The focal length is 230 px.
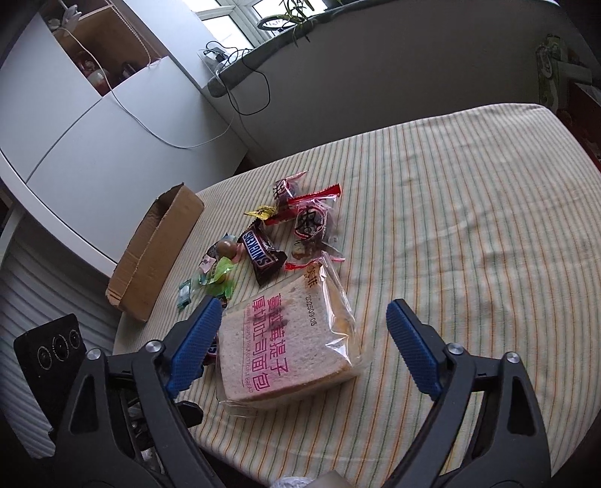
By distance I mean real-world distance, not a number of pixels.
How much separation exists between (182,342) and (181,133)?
2.379 feet

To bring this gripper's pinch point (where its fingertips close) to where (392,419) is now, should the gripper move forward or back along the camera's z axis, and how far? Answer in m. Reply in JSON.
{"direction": "back", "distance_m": 0.026}

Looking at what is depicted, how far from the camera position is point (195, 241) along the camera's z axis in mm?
362

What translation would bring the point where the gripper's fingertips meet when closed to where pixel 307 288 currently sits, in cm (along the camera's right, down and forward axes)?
(0.2, -0.3, 2.2)

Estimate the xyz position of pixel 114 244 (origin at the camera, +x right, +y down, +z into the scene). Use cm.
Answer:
(-45.0, 1.7, 42.2)

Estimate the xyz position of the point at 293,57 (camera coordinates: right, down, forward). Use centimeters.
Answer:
(-2.4, -50.8, 50.9)

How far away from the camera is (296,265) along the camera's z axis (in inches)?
8.05

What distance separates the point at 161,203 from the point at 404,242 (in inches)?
20.74

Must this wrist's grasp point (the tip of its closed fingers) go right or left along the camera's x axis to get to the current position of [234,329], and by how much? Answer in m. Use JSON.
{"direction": "left", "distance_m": 0.055}

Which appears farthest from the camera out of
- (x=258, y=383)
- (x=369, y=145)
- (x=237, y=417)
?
(x=369, y=145)

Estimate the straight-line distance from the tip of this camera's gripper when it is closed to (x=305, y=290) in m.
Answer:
0.022

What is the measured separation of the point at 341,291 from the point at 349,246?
5.8cm

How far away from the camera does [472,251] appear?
13.8 cm

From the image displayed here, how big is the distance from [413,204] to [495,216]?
0.078 metres

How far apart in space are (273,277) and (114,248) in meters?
0.463

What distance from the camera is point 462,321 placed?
0.117 meters

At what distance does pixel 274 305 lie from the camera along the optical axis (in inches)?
6.32

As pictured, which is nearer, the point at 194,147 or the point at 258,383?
the point at 258,383

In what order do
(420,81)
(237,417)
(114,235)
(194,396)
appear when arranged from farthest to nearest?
(420,81) > (114,235) > (194,396) > (237,417)

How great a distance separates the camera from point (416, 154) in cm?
22.0

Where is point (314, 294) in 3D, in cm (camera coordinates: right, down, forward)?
(0.8, 3.6, 14.4)

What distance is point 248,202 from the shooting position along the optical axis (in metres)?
0.339

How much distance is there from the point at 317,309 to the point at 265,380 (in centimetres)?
5.6

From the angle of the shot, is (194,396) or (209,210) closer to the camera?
(194,396)

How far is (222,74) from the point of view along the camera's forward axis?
0.591 meters

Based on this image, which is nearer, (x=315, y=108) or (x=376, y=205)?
(x=376, y=205)

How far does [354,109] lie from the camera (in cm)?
60.6
